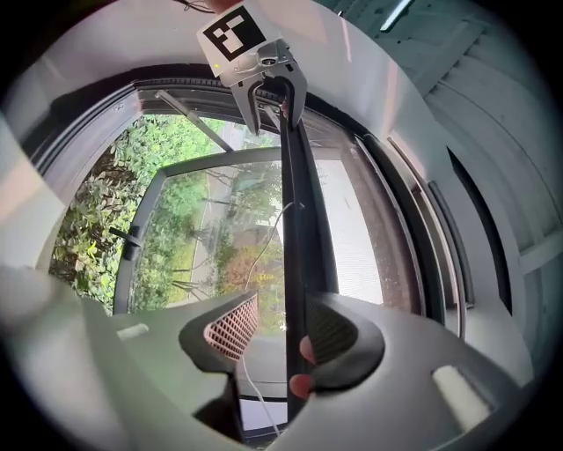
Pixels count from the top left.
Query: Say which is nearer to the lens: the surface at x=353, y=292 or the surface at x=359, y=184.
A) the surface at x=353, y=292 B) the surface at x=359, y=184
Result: A
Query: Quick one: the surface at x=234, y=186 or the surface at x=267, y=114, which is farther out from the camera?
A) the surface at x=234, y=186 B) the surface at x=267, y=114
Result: A
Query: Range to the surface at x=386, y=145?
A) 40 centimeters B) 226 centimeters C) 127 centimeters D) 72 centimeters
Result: A
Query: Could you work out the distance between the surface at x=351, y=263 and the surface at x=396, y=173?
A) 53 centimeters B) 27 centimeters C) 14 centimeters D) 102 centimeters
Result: B
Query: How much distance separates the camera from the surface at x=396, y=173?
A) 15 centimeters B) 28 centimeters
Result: B
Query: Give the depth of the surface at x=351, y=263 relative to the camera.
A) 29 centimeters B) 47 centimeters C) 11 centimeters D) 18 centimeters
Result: A
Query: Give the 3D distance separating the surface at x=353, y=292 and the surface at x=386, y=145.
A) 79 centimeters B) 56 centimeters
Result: B
